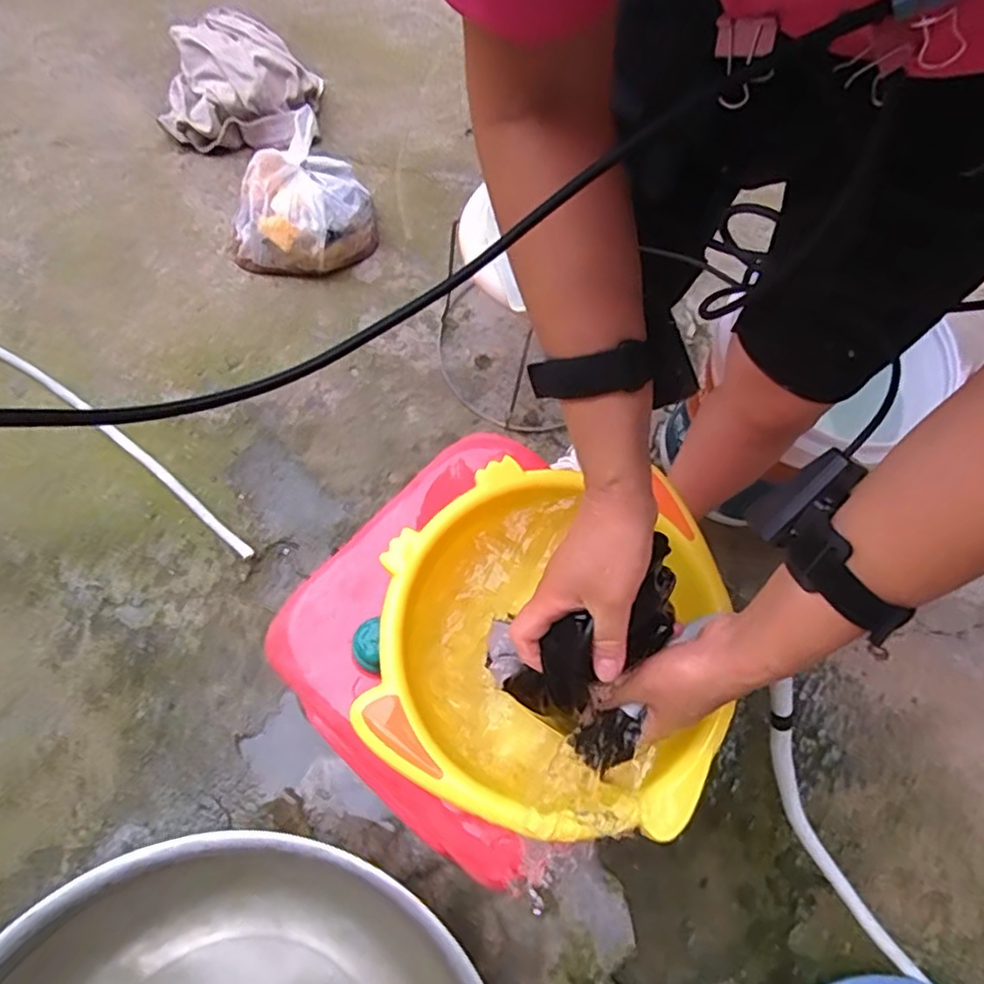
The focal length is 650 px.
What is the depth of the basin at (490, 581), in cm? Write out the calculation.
Edges: (350, 708), (734, 708)
True span ~ 28.7 cm
Span in the image = 734 - 350 = 384 px
Depth = focal length * true span / span in the image = 650 * 28.7 / 384 = 48.6 cm
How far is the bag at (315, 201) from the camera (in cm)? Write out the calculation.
Edges: (305, 105), (305, 276)
True span ~ 31.8 cm
Span in the image = 276 - 105 = 171 px
Depth = focal length * true span / span in the image = 650 * 31.8 / 171 = 120.9 cm
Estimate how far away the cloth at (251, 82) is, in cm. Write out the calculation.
Edges: (169, 85), (325, 85)
True span ~ 31.6 cm
Span in the image = 325 - 169 = 156 px
Depth = focal length * true span / span in the image = 650 * 31.6 / 156 = 131.7 cm
